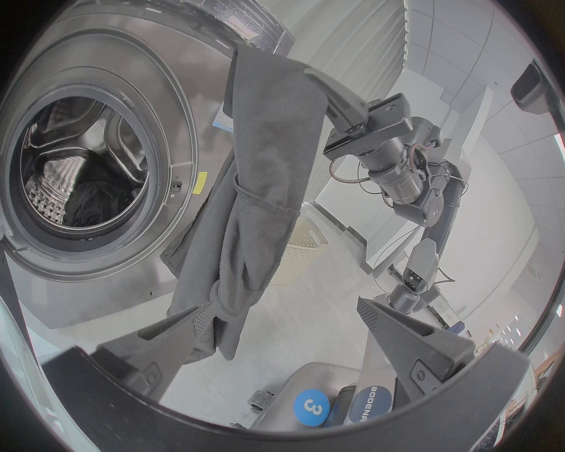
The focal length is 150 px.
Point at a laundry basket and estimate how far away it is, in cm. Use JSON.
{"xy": [301, 256], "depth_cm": 70.5}
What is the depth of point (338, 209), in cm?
245.0
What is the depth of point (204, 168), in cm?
27.7
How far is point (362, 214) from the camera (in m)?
2.32
